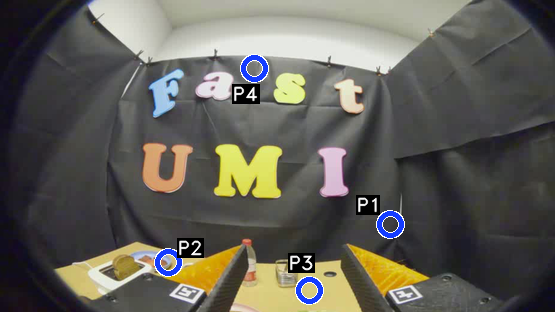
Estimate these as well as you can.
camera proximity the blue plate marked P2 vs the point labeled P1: the blue plate marked P2
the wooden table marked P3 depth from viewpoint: 53.1cm
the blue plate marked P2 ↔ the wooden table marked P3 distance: 59.5cm
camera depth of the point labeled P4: 118.2cm
